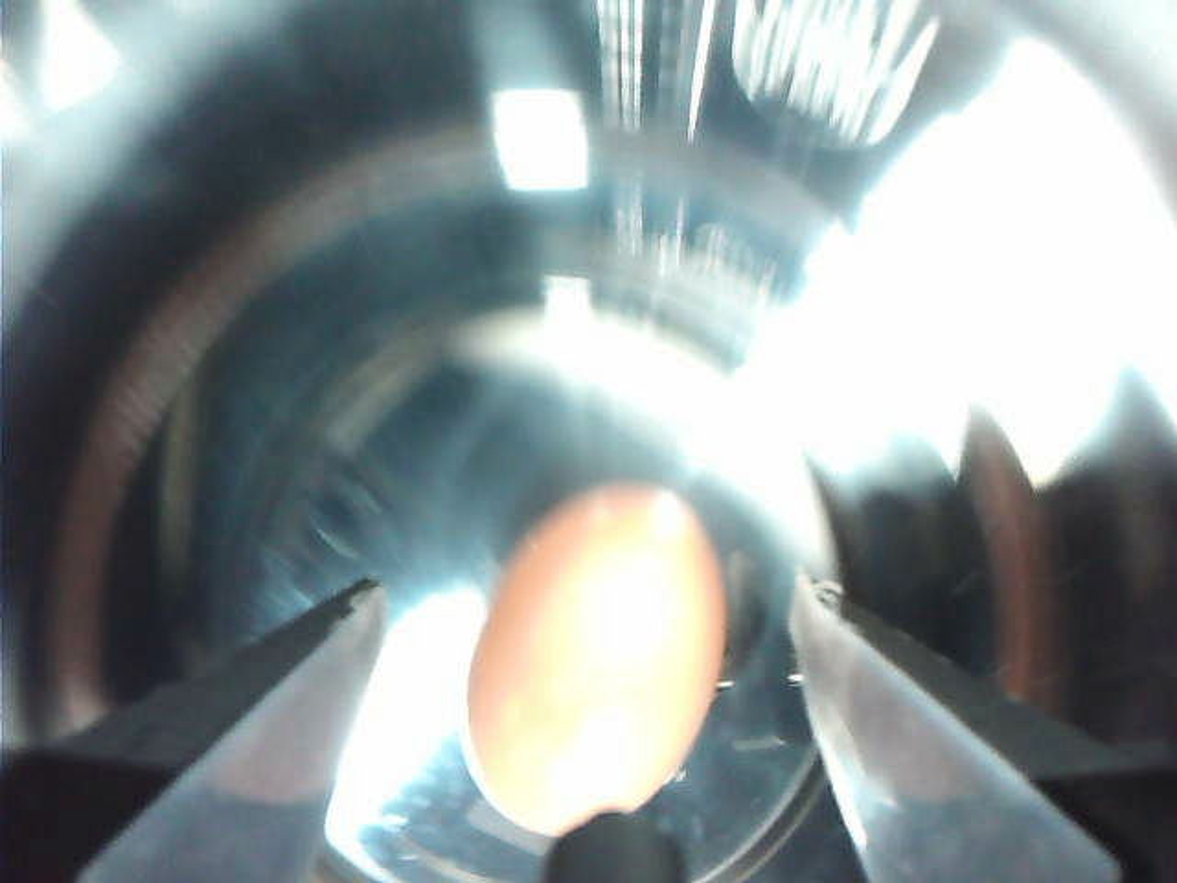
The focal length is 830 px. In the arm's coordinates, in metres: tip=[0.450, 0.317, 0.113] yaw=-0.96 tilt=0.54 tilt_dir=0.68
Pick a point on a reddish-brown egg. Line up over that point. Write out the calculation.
Reddish-brown egg: at (594, 653)
Where the gripper would land: (607, 595)
Error right in the picture ~ -0.002 m
Error up in the picture ~ -0.012 m
Picture right, in the arm's axes = (cos(yaw), sin(yaw)) = (cos(-0.96), sin(-0.96)) = (0.574, -0.819)
Picture up, in the arm's axes = (-sin(yaw), cos(yaw)) = (0.819, 0.574)
Move = error right * picture right + error up * picture up = -0.002 * (0.574, -0.819) + (-0.012) * (0.819, 0.574) = (-0.011, -0.005) m
New position = tip + move = (0.450, 0.317) + (-0.011, -0.005) = (0.439, 0.312) m
Length of the move = sqrt((-0.011)**2 + (-0.005)**2) = 0.012 m
Lined up before moving (within 0.02 m)? 0.012 < 0.02, so yes
